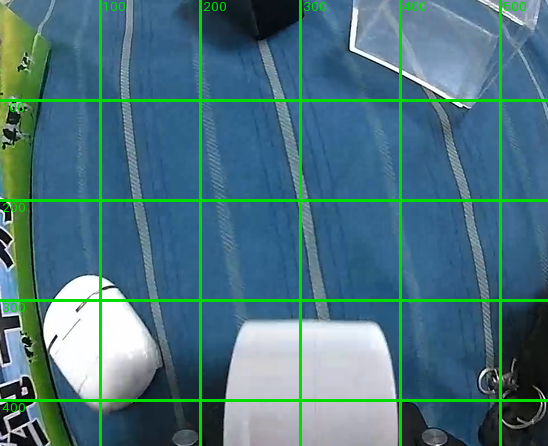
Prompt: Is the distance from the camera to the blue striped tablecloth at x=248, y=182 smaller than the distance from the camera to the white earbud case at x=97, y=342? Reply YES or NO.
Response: NO.

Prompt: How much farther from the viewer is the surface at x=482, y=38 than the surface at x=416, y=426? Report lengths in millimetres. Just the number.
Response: 29

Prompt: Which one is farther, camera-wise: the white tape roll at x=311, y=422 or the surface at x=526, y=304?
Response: surface at x=526, y=304

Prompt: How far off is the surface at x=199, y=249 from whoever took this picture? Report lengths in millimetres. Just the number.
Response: 141

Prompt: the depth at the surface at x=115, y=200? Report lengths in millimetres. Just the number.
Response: 149

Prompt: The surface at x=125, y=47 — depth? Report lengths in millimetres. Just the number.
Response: 165

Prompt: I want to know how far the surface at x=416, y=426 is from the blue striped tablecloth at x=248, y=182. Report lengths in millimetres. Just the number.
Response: 111

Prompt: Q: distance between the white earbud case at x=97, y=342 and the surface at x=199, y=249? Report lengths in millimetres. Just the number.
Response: 57

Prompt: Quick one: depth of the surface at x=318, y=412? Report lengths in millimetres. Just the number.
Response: 65

